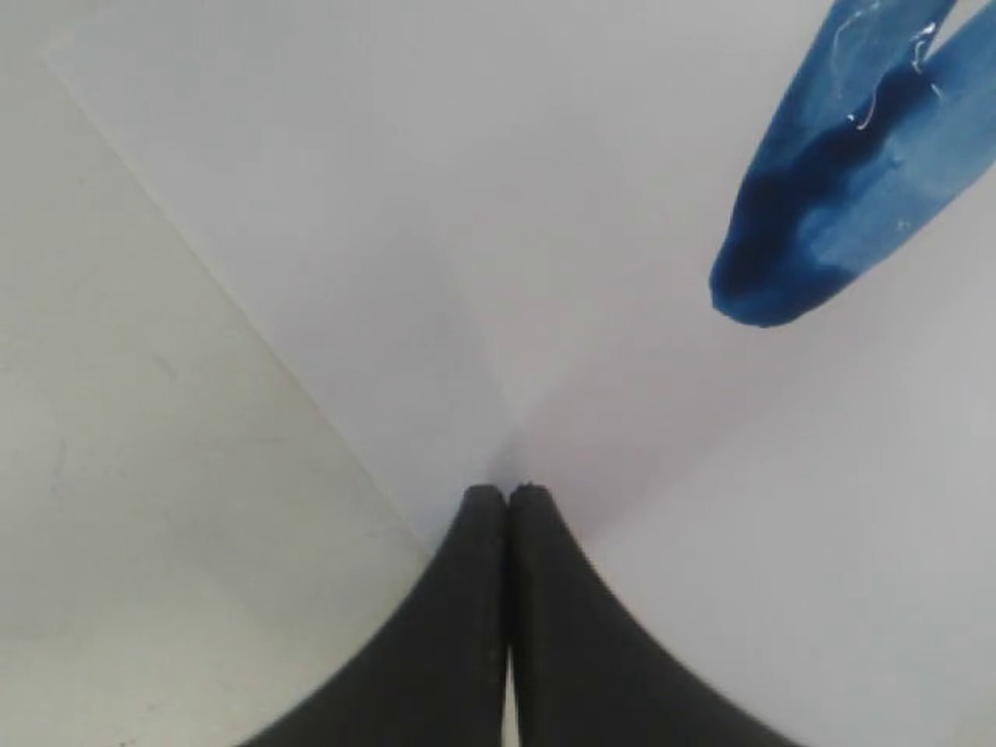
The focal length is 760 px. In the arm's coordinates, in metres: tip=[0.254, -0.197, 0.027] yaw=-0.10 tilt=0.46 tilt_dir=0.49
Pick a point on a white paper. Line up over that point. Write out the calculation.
White paper: pixel (458, 201)
Going straight down, the gripper lands at: (484, 523)
Offset right in the picture ≈ -0.004 m
Offset up in the picture ≈ 0.053 m
Picture right, in the arm's axes = (cos(yaw), sin(yaw)) = (cos(-0.10), sin(-0.10)) = (0.995, -0.100)
Picture up, in the arm's axes = (-sin(yaw), cos(yaw)) = (0.100, 0.995)
Move = offset right * picture right + offset up * picture up = -0.004 * (0.995, -0.100) + 0.053 * (0.100, 0.995) = (0.001, 0.053) m
New position = tip + move = (0.254, -0.197) + (0.001, 0.053) = (0.255, -0.144) m
Length of the move = sqrt(0.001^2 + 0.053^2) = 0.053 m
Lined up to begin with (within 0.02 m)? 0.053 >= 0.02, so no
